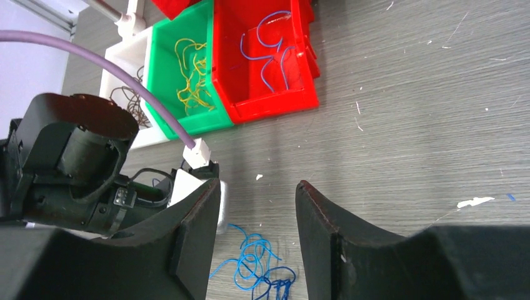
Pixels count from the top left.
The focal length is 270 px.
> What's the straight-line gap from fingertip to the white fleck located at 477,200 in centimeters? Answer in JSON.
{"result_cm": 23.2}
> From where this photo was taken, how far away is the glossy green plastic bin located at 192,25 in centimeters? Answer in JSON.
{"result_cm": 41.8}
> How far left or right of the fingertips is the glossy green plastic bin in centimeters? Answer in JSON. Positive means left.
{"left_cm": 10.4}
